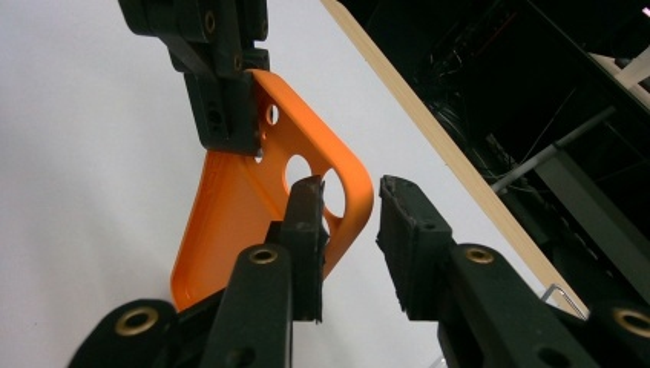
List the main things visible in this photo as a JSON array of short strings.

["orange case with holes", "black gripper fingers", "another black robot gripper", "white table with wooden edge", "grey bar in the background"]

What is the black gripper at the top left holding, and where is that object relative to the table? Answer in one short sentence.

It is holding an orange case that is over the white table.

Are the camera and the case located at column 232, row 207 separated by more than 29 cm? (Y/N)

N

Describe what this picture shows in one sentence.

A black gripper reaches toward an orange case with round holes, which another black gripper is holding over a white table with a wooden edge.

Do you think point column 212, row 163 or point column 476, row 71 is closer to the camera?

point column 212, row 163

